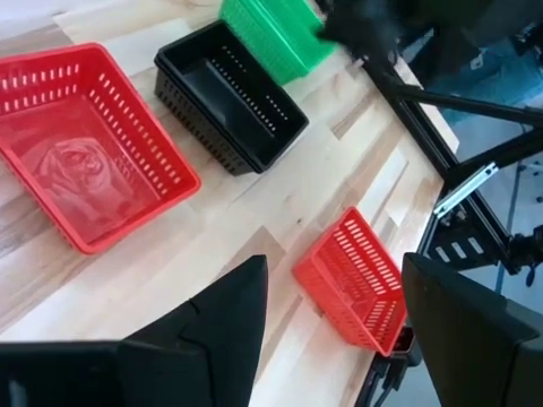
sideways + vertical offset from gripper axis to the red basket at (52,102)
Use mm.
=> Left 237 mm; up 33 mm
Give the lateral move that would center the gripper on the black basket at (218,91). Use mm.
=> Left 114 mm
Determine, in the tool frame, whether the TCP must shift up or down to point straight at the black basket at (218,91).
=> Up
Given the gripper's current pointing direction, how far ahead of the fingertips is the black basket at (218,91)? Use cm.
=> Approx. 38 cm
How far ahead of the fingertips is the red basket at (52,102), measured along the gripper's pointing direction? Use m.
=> Approx. 0.25 m
